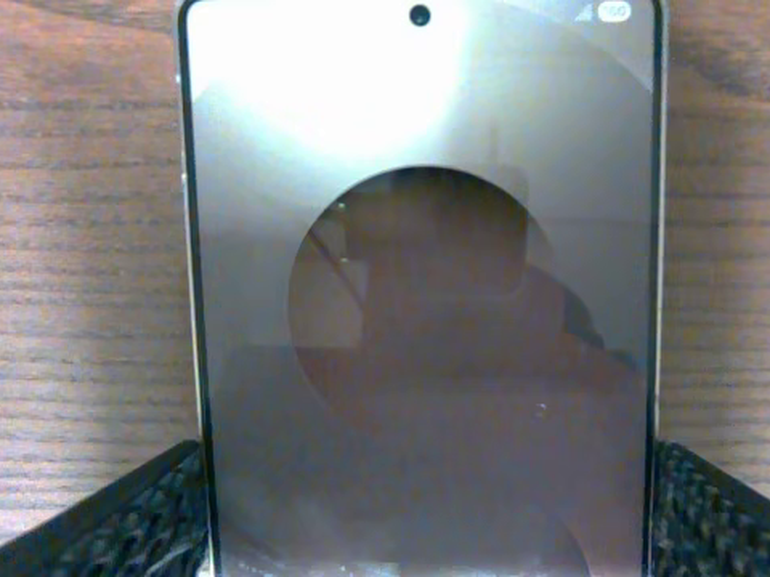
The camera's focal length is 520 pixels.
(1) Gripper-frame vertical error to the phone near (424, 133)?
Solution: It's 58 millimeters up in the gripper's frame.
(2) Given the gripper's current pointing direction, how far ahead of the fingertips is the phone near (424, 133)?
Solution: Around 13 millimeters to go.
